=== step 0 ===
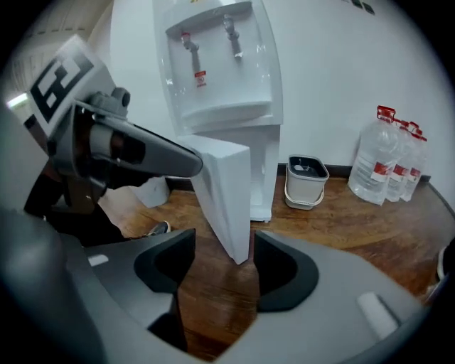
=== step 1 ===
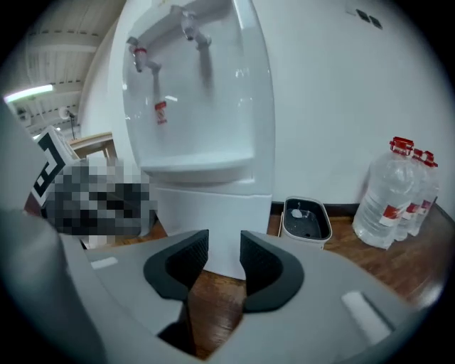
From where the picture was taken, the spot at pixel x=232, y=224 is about 0.19 m away.
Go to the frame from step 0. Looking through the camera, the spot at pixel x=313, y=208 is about 0.41 m away.
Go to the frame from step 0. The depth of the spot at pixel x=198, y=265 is 0.33 m.
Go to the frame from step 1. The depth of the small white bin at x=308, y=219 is 0.38 m.
